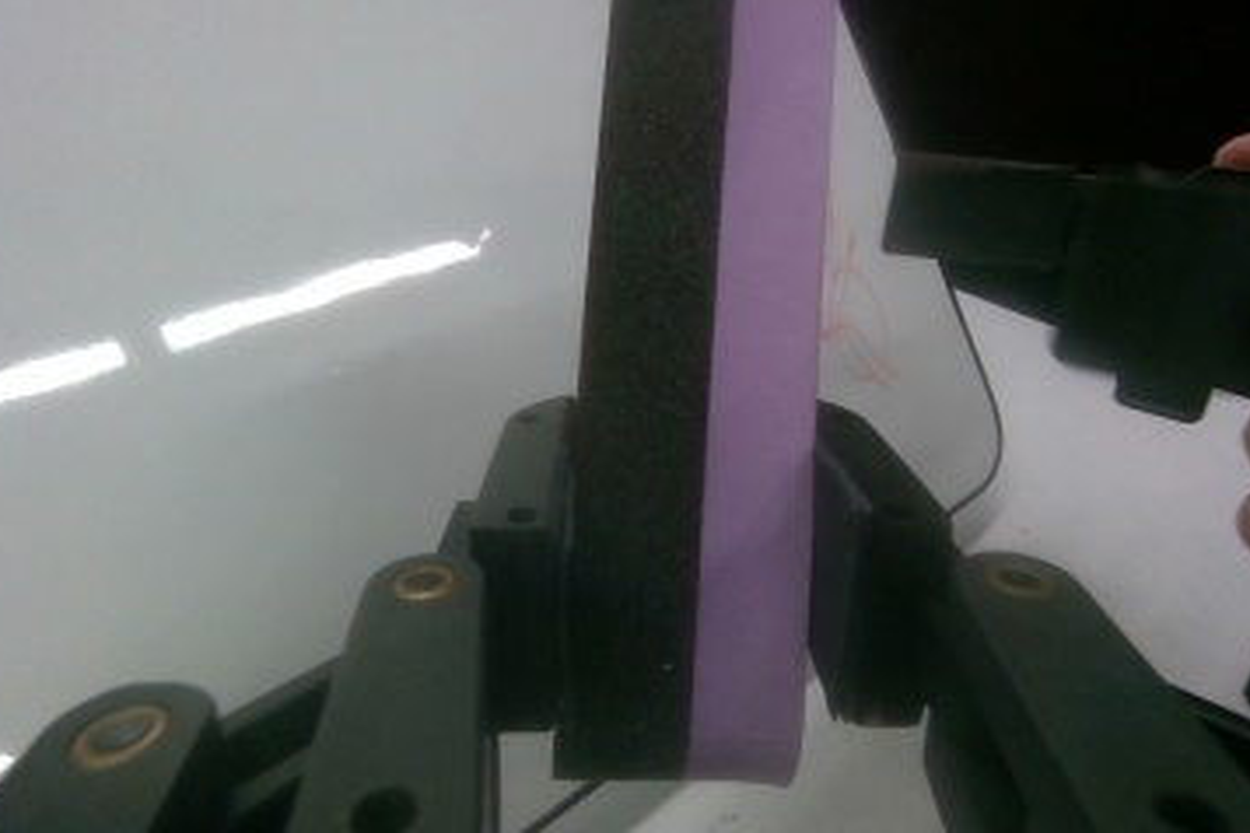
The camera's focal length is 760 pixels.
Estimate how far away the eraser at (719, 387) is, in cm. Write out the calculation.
Real size ≈ 2.5 cm
Opposite edges: (578, 380), (812, 392)
Size in the image = √((812 - 578)² + (392 - 380)²) = 234 px
Distance from the camera = focal length · real size / size in the image = 760 · 2.5 / 234 = 8.1 cm
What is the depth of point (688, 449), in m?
0.080
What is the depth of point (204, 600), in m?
0.162
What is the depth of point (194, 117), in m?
0.179
